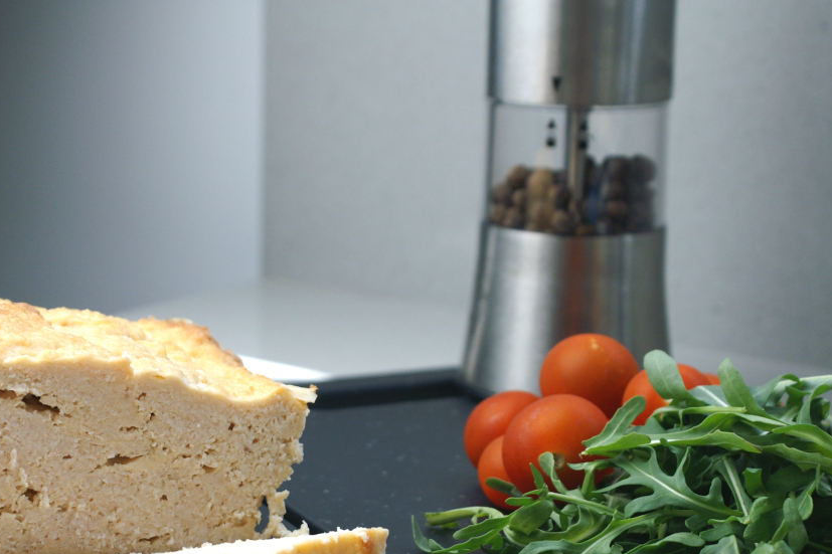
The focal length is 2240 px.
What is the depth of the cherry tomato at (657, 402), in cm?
59.3
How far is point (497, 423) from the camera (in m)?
0.555
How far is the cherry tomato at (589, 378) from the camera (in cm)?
60.8
